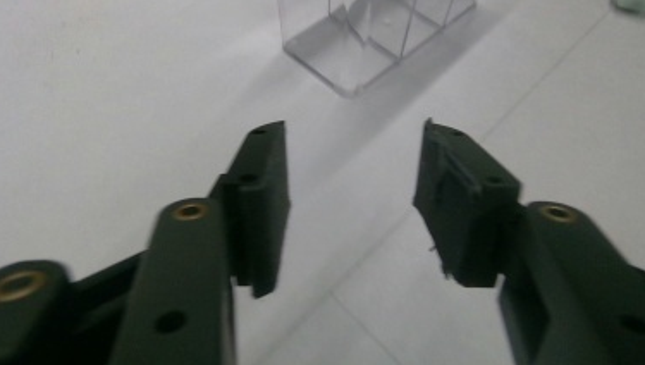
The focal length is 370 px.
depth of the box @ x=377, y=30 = 23.2 cm
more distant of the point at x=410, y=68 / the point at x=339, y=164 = the point at x=410, y=68
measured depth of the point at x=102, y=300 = 7.0 cm
